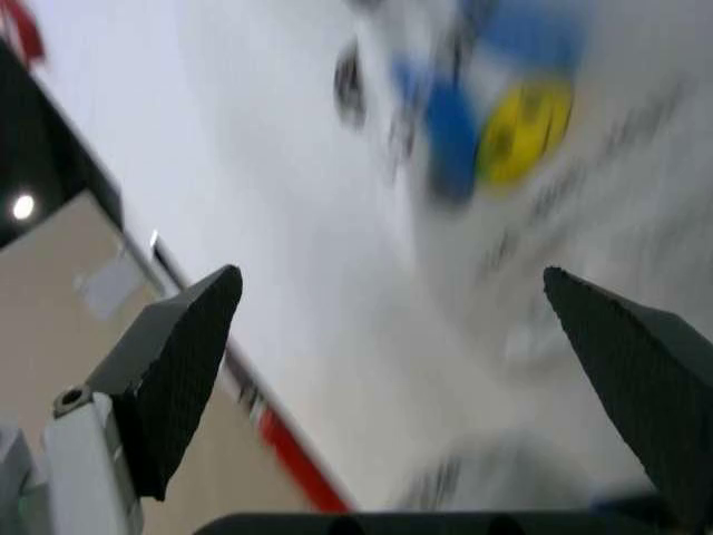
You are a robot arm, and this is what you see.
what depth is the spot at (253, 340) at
85.9 centimetres
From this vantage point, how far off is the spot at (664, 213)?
26.6 centimetres
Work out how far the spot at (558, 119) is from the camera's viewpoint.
30.2 centimetres
